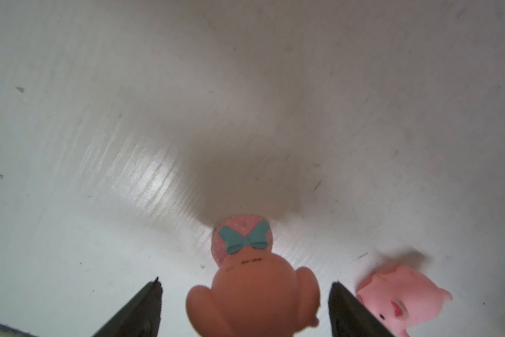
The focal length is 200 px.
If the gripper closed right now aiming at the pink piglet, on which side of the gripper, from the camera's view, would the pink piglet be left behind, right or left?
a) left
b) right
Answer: b
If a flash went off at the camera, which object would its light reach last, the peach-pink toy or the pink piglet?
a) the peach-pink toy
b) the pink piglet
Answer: b
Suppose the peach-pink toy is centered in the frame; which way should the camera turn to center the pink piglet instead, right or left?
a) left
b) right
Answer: b
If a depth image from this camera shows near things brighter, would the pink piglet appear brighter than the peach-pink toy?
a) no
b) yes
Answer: a
